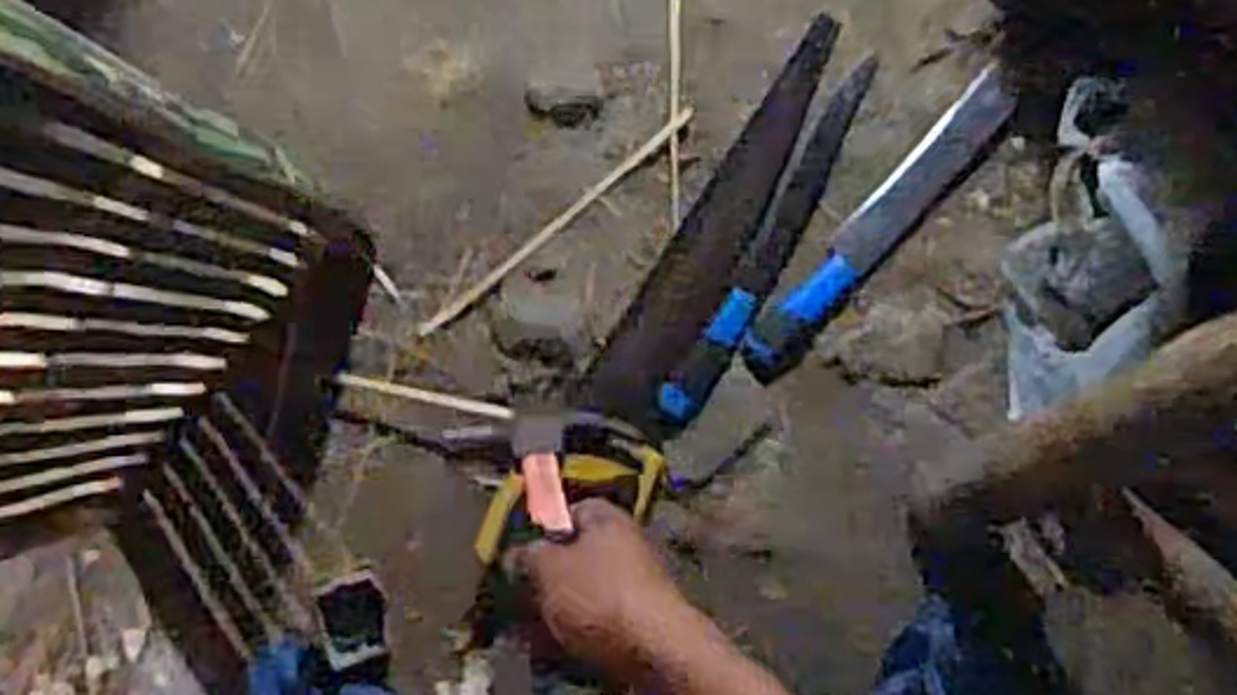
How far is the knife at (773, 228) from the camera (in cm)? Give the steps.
Edge pixels: (876, 64), (664, 435)
Physical span across the view ≈ 40.6 cm
Span in pixels = √((876 - 664)² + (435 - 64)²) = 427 px
Focal length ≈ 1320 px
Distance from the camera = focal length × physical span / span in pixels = 1320 × 40.6 / 427 = 125.5 cm
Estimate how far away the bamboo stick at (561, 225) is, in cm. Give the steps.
Edge pixels: (424, 340), (693, 116)
Physical span across the view ≈ 33.6 cm
Span in pixels = √((693 - 424)² + (340 - 116)²) = 350 px
Distance from the camera = focal length × physical span / span in pixels = 1320 × 33.6 / 350 = 126.7 cm
